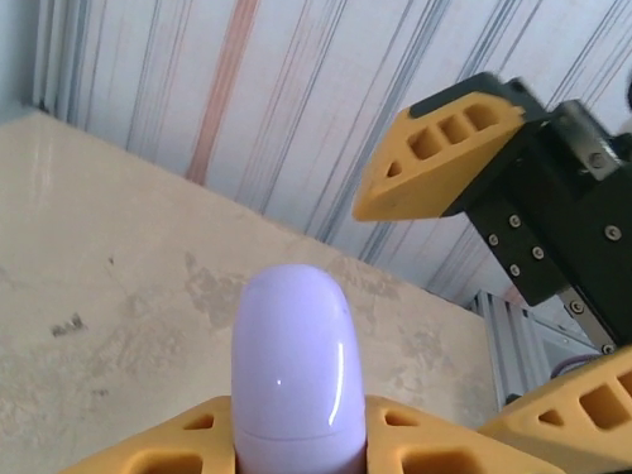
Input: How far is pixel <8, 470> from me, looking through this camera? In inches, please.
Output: 12.5 in
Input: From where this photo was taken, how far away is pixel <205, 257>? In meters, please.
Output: 0.581 m
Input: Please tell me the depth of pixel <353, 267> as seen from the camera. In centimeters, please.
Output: 68.8 cm
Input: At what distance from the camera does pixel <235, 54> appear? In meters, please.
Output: 0.683 m
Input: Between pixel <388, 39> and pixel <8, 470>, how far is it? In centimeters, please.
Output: 59.9 cm
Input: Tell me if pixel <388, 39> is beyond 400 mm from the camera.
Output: yep
